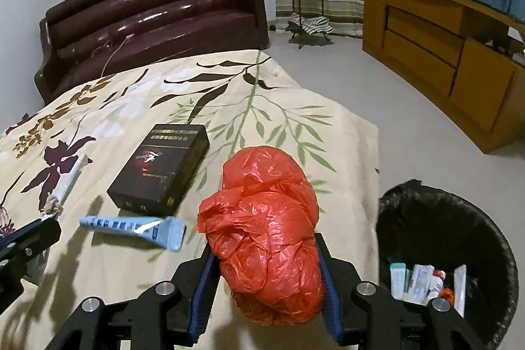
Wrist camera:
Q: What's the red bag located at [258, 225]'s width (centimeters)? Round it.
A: Approximately 4 centimeters.
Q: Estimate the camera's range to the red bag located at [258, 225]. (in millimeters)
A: Approximately 94 millimeters.
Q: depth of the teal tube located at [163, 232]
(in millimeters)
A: Approximately 164 millimeters.
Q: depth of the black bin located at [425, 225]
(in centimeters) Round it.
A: Approximately 30 centimeters.
